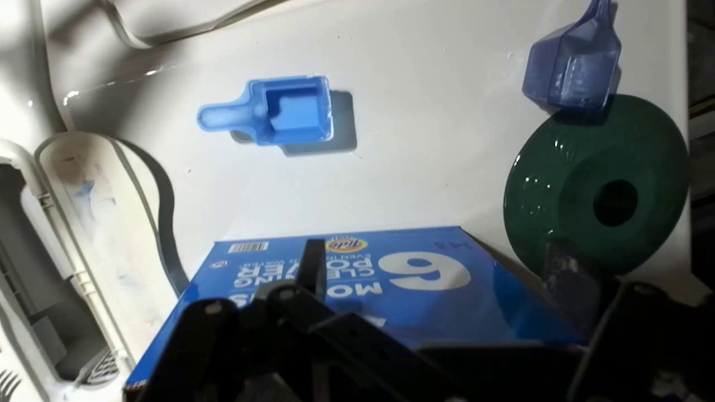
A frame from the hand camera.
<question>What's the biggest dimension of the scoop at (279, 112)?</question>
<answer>12.6 cm</answer>
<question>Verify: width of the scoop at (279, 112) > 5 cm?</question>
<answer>Yep</answer>
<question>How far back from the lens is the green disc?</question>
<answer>48.5 cm</answer>
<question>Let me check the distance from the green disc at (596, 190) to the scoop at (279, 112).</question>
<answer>37.6 cm</answer>
